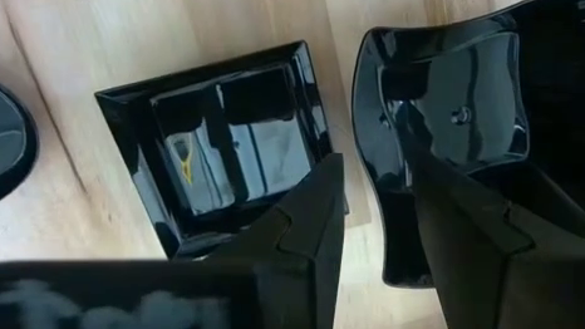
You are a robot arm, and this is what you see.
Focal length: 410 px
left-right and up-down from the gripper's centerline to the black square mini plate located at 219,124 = Left: 5.4 centimetres, then up: 0.1 centimetres.
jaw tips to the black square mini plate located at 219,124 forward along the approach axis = 3.0 centimetres.
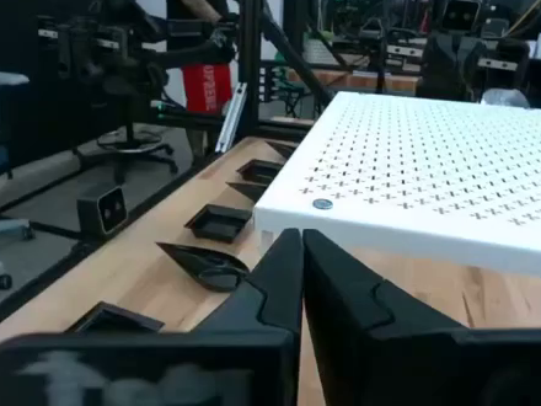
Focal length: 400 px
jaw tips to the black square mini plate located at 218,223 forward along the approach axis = 31.8 centimetres.
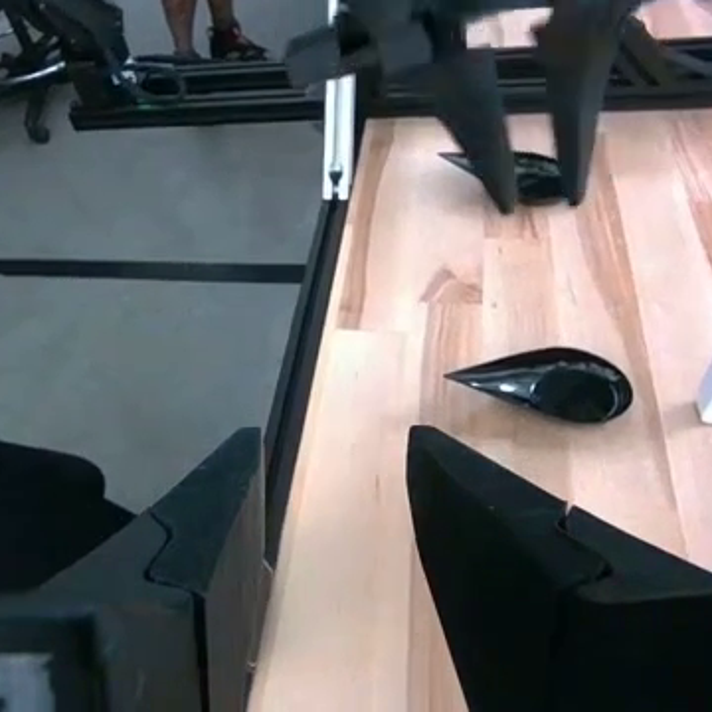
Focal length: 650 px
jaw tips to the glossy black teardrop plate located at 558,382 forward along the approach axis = 21.4 centimetres.
